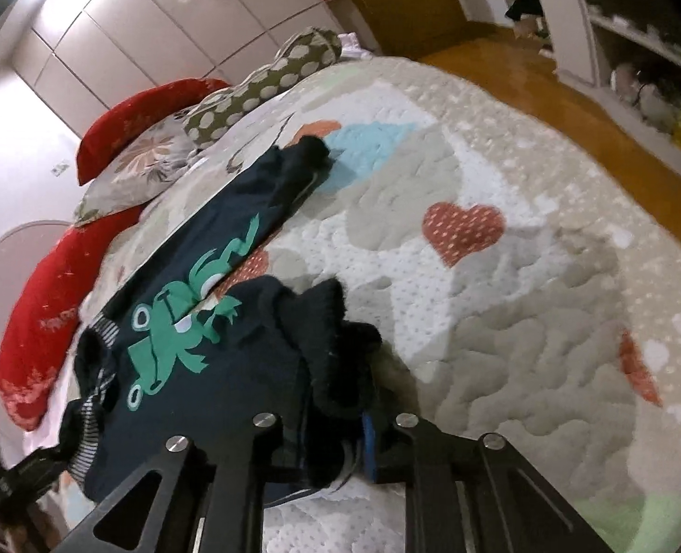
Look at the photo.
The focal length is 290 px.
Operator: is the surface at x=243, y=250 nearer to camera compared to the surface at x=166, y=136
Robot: yes
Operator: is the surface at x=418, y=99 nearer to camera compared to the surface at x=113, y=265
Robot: yes
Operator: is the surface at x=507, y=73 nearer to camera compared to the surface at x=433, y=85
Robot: no
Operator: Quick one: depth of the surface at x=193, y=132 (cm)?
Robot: 55.3
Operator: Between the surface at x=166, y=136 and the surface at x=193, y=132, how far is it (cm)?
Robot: 18.1
